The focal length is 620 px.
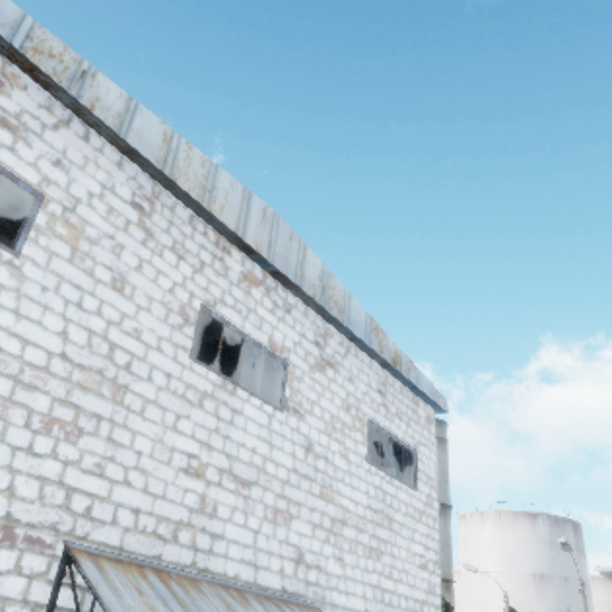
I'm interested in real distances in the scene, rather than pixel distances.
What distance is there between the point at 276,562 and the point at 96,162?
25.3 ft

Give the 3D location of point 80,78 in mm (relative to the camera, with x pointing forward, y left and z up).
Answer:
(9112, 3516, 3537)

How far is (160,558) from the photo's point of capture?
32.0 ft

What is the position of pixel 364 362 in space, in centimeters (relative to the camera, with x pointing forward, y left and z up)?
(1641, -147, -131)

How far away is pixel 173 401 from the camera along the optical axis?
34.1ft

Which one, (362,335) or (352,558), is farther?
(362,335)

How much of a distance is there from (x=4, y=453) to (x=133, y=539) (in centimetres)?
243

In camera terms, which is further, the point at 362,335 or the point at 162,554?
the point at 362,335

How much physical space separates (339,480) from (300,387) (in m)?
2.31

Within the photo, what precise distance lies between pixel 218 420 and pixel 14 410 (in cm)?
395

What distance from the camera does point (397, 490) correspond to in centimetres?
1673

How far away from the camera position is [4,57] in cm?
834

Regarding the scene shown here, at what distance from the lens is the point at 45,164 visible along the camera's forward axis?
8757mm

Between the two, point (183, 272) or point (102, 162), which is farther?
point (183, 272)

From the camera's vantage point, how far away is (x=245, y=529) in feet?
37.7

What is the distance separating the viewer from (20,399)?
8.08m

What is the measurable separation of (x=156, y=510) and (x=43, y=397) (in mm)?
2589

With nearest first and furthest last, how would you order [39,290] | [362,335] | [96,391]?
[39,290], [96,391], [362,335]

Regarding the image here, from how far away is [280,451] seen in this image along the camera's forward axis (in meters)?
12.7

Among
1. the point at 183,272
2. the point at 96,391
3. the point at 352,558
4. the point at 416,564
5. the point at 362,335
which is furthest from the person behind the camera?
the point at 416,564

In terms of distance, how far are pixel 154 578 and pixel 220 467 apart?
2.28m

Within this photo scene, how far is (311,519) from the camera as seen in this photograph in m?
13.3

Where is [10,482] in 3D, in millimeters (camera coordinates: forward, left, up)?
(7879, 3556, -2051)
